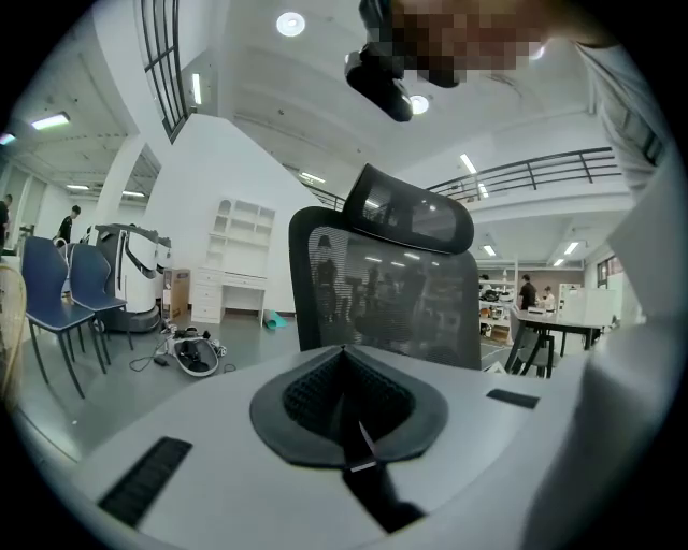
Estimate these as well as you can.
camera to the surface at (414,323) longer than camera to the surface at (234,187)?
no

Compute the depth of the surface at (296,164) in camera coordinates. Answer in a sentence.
It's about 6.51 m away.

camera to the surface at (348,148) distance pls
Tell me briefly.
5.51 m from the camera.

